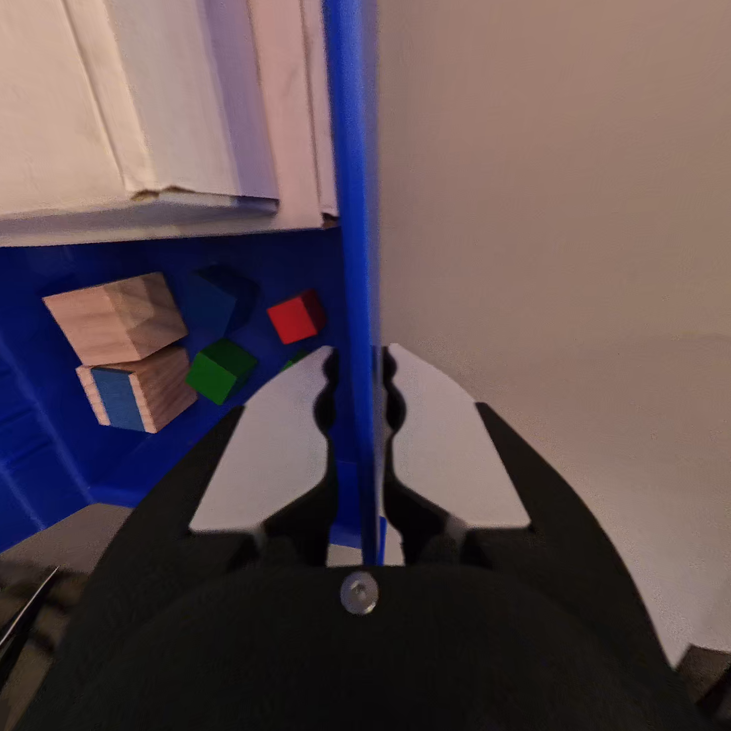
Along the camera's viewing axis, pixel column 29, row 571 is 43.0 centimetres out.
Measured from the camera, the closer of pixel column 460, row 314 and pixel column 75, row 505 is pixel column 460, row 314.
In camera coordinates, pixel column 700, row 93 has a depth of 11.6 centimetres.
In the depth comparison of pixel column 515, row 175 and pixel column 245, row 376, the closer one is pixel column 515, row 175.
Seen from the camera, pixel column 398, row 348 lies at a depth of 12.4 centimetres.
